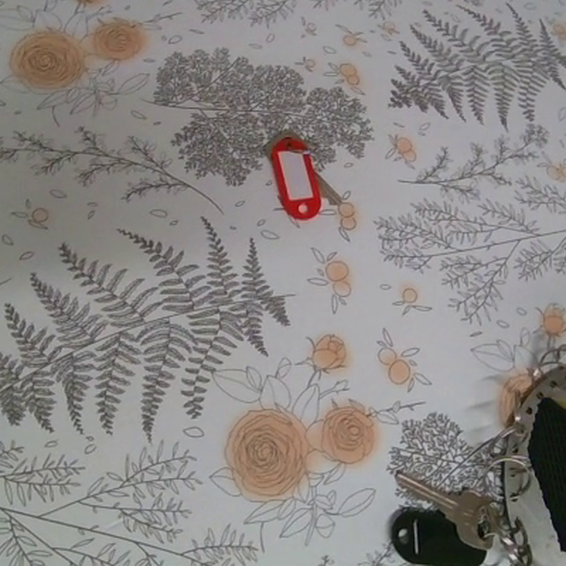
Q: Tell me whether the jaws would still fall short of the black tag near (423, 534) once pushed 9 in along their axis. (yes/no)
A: no
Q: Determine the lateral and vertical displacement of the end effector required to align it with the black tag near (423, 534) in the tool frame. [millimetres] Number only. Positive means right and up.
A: (+79, -171)
